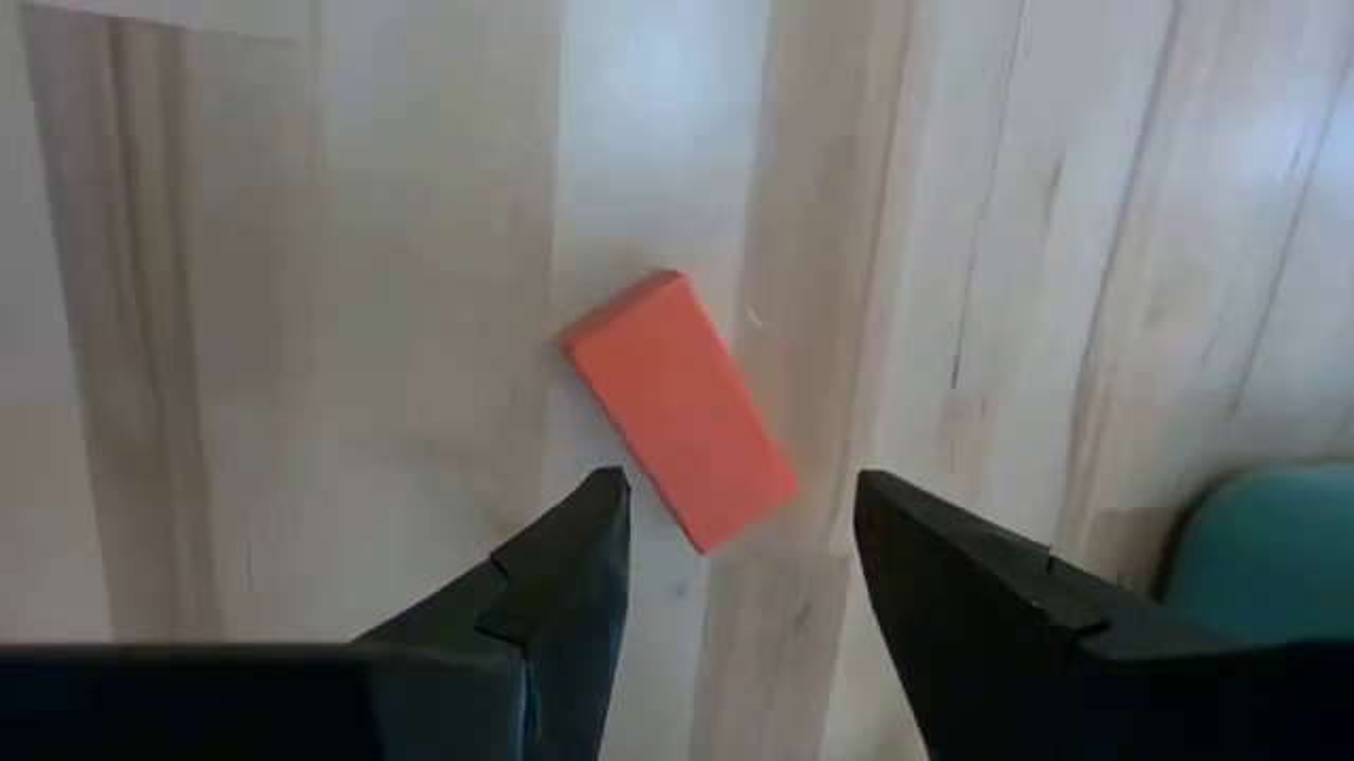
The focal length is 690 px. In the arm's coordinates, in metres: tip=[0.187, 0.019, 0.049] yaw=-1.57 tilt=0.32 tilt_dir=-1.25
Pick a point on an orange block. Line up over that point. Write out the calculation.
Orange block: pixel (650, 358)
Going straight down, the gripper lands at: (670, 418)
Error right in the picture ≈ -0.005 m
Error up in the picture ≈ 0.014 m
Picture right, in the arm's axes = (cos(yaw), sin(yaw)) = (cos(-1.57), sin(-1.57)) = (0.001, -1.000)
Picture up, in the arm's axes = (-sin(yaw), cos(yaw)) = (1.000, 0.001)
Move = error right × picture right + error up × picture up = -0.005 × (0.001, -1.000) + 0.014 × (1.000, 0.001) = (0.014, 0.005) m
Goal = tip + move = (0.187, 0.019) + (0.014, 0.005) = (0.201, 0.024) m
Length of the move = √(0.014² + 0.005²) = 0.015 m
Lined up to begin with (within 0.02 m)? 0.015 < 0.02, so yes
